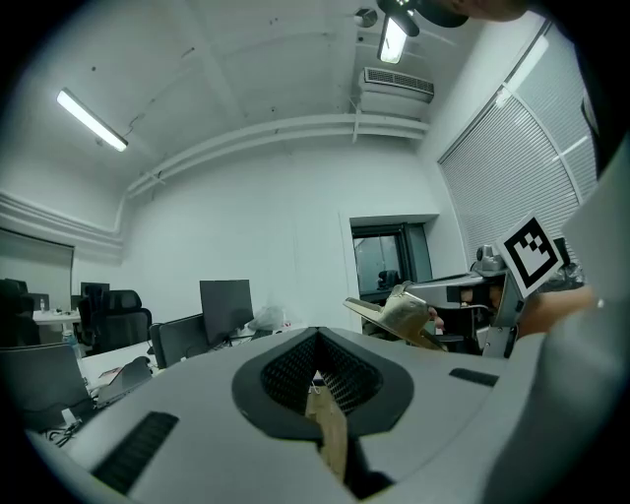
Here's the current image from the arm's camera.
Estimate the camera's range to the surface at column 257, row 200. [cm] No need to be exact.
roughly 169 cm
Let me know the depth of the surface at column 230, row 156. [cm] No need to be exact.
roughly 187 cm
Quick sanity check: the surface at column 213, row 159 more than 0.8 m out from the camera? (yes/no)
yes
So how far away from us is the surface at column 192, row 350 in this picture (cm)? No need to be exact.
roughly 61 cm
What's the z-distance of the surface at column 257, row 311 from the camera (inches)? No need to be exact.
roughly 52 in
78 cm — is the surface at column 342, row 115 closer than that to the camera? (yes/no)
no
